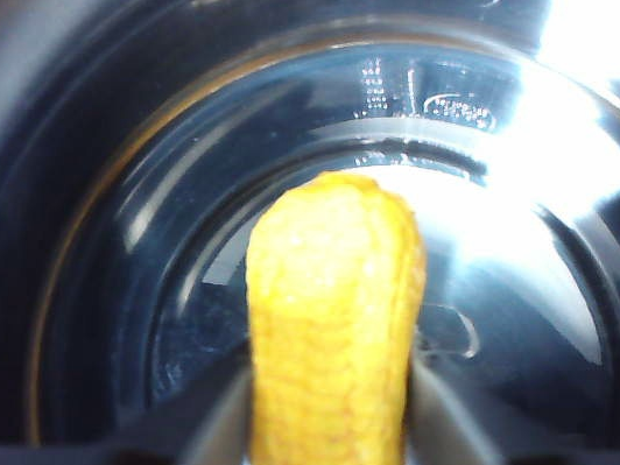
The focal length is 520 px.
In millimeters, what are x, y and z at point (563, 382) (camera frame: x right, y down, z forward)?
(74, 44, 151)

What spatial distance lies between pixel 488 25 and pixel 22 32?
10.3 cm

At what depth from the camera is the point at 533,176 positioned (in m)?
0.152

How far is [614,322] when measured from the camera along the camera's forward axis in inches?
5.82

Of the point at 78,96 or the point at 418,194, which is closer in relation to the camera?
the point at 78,96

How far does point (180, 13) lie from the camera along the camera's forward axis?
124 millimetres

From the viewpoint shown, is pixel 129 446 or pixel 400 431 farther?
pixel 400 431

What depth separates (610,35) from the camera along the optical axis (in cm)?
11.0

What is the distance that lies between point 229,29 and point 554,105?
86 millimetres

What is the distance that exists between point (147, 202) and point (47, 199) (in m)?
0.026

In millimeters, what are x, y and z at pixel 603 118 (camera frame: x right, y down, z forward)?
(75, -29, 132)

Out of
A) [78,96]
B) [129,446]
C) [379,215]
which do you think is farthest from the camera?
[78,96]

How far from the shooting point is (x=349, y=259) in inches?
4.11

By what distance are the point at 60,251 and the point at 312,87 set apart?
85 mm

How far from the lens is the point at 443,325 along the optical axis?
0.158 meters

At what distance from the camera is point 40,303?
0.153m

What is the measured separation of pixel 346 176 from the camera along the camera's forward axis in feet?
0.375

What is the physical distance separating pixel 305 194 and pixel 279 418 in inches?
1.84

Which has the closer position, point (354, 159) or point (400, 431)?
point (400, 431)

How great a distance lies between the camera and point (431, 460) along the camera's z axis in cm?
11.2

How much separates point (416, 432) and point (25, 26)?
12.1 cm

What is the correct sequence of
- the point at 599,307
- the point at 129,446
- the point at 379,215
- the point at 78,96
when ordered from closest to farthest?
the point at 129,446, the point at 379,215, the point at 78,96, the point at 599,307

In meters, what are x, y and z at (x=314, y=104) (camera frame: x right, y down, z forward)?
(0.001, -0.037, 0.154)
